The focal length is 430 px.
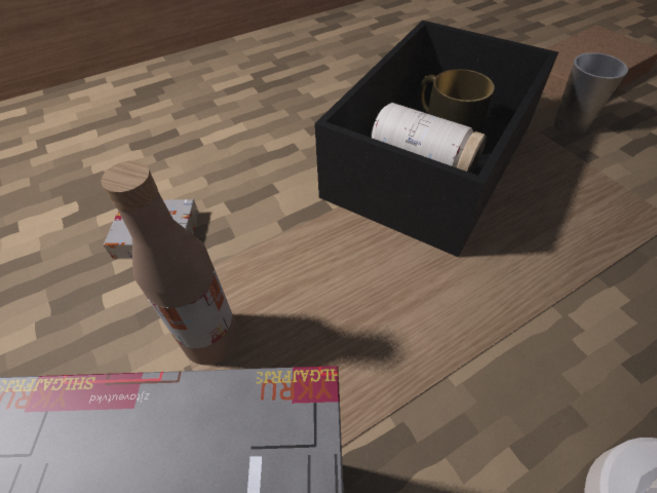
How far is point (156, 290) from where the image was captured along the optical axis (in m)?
0.328

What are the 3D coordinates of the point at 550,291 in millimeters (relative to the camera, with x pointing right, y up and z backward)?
(252, -51, -482)

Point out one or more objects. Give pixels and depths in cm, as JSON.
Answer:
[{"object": "cup", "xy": [587, 90], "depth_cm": 59.4}, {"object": "bottle", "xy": [172, 267], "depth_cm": 32.0}, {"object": "jar", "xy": [429, 137], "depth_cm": 49.4}]

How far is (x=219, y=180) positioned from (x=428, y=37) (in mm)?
384

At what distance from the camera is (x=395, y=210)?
1.694ft

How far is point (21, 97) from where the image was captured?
0.762 meters

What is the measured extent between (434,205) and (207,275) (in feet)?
0.858

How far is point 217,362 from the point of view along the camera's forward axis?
17.17 inches

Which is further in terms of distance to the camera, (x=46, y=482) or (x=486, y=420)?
(x=486, y=420)

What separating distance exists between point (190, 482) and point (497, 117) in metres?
0.670

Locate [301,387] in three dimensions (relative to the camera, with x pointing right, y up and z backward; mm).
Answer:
(-13, -67, -202)

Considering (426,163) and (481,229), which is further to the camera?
(481,229)

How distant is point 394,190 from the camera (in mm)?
494

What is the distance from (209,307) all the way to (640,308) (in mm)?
456

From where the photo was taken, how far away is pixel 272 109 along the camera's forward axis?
72.0 centimetres

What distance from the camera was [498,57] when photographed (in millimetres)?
614

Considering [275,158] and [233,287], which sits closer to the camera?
[233,287]

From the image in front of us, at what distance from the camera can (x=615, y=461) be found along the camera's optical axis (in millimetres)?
342
